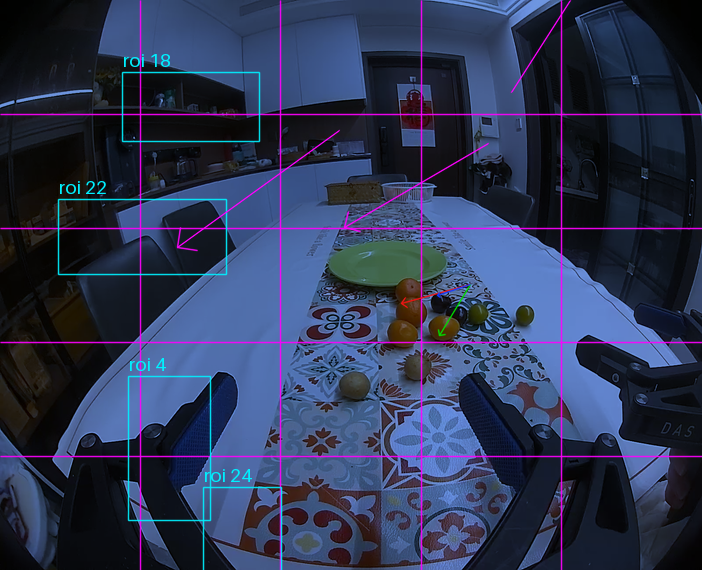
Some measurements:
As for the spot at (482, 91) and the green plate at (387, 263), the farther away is the spot at (482, 91).
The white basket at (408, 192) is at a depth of 1110 mm.
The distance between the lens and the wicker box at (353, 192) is 1180 mm.
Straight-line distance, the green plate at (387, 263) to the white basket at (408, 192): 743 mm.
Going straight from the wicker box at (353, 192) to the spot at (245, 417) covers 1134 mm.
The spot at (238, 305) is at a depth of 428 mm.
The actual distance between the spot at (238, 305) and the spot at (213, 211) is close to 1026 mm.
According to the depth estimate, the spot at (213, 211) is 1200 mm from the camera.
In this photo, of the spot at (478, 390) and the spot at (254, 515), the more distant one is the spot at (254, 515).
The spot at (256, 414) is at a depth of 232 mm.
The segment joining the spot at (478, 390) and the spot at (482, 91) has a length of 2812 mm.
